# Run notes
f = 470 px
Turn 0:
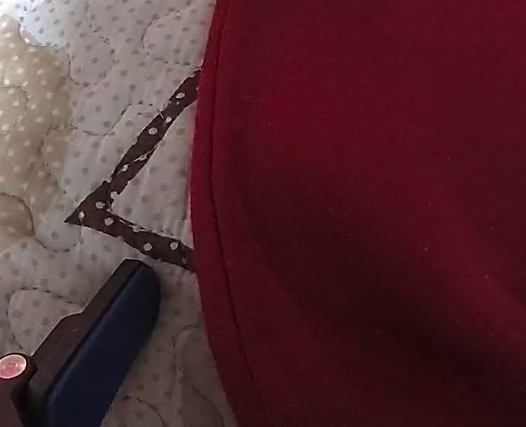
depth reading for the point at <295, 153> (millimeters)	111
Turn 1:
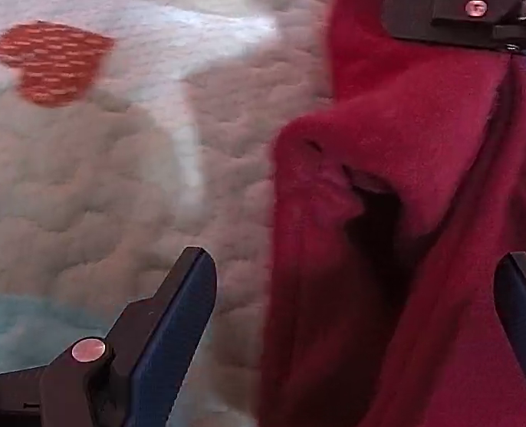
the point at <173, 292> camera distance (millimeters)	100
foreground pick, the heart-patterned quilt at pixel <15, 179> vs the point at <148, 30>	heart-patterned quilt at pixel <15, 179>
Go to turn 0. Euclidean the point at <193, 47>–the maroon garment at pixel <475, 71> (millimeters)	81
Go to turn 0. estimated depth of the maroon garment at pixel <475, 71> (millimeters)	118
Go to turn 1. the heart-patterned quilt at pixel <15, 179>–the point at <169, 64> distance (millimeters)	79
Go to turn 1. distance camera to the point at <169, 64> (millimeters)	183
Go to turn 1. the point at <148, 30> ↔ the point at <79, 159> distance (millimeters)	72
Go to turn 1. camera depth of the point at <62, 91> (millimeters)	159
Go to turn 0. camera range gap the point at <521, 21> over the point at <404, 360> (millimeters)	25
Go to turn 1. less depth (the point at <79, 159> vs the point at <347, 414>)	point at <347, 414>
